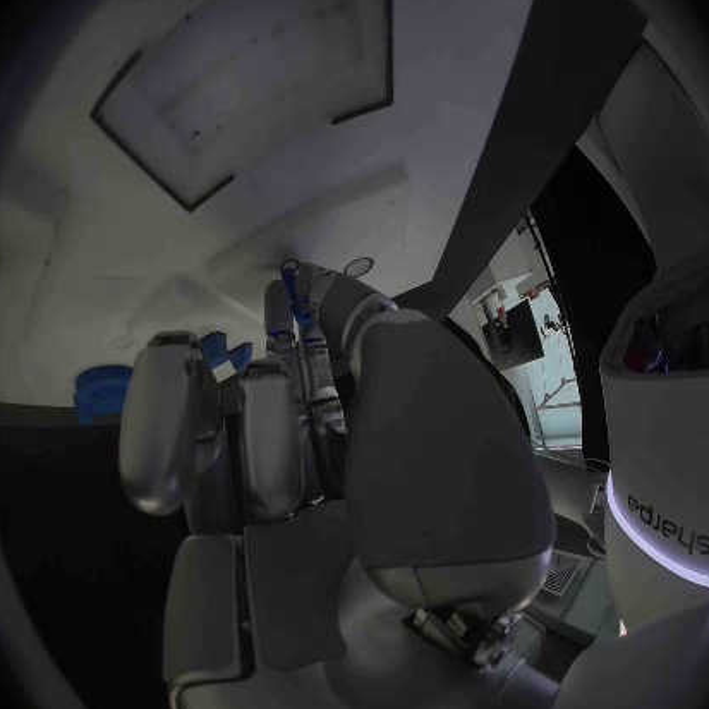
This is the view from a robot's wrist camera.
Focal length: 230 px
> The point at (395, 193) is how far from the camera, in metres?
0.106 metres or so.
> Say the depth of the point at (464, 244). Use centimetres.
It's roughly 20.6 centimetres from the lens.
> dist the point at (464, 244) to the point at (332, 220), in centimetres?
Somewhere around 15.9 centimetres.
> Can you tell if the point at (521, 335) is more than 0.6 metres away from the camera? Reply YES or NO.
YES
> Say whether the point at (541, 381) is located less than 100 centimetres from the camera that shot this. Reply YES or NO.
NO
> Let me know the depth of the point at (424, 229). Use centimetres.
15.7 centimetres or so.
